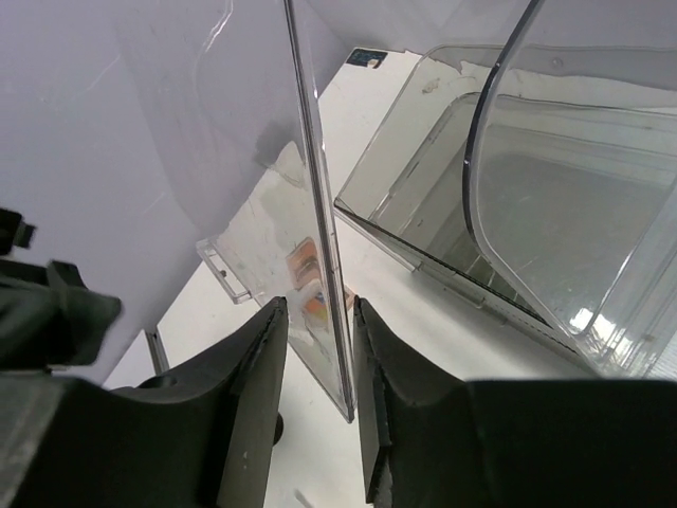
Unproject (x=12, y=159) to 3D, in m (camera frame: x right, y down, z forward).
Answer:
(-0.518, -0.160, 0.649)

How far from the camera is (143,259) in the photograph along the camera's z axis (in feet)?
2.718

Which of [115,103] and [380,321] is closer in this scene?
[380,321]

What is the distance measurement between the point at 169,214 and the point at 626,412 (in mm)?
866

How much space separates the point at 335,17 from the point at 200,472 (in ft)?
2.741

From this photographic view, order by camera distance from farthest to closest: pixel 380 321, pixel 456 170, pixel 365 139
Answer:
pixel 365 139 > pixel 456 170 > pixel 380 321

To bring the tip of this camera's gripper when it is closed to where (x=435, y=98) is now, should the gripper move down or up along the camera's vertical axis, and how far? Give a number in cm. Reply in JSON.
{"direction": "up", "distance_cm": 17.1}

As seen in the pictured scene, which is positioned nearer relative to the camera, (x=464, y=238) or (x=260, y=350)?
(x=260, y=350)

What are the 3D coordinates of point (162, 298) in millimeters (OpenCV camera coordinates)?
(-379, 83, 887)

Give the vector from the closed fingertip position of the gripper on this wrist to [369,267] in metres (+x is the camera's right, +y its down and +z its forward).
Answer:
(0.047, -0.007, 0.400)

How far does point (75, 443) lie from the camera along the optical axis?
0.035 metres

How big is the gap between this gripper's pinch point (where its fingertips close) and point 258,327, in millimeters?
41

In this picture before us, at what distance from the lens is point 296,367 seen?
22.06 inches

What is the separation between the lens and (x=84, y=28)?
622mm

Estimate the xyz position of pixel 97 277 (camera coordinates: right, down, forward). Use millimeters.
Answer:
(-468, 34, 799)

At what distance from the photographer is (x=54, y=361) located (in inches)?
12.33

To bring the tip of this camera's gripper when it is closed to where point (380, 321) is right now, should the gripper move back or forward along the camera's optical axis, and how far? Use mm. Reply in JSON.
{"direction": "back", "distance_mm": 34}

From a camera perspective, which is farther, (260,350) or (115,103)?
(115,103)

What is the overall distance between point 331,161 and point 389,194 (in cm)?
30.1

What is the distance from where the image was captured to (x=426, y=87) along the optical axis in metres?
0.383

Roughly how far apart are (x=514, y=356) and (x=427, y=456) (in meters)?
0.374

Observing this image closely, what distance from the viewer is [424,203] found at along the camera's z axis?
18.15 inches

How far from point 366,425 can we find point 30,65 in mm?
766

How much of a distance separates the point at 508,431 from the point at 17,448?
0.120 ft

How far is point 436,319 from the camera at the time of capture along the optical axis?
455 millimetres

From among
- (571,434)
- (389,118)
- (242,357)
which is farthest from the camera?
(389,118)

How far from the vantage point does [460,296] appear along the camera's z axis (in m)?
0.446
